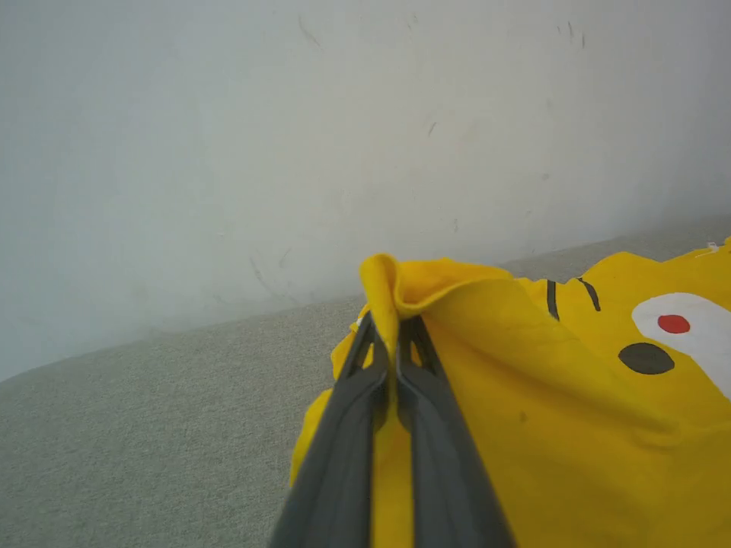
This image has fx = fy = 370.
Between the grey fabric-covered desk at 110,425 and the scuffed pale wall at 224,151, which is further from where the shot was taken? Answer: The scuffed pale wall.
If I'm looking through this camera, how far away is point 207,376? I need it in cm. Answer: 31.4 cm.
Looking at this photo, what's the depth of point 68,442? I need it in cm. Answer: 28.3 cm.
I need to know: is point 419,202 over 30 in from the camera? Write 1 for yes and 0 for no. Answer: 0
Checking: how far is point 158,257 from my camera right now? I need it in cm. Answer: 47.0 cm.
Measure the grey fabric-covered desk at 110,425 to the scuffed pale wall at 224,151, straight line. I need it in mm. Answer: 270 mm.
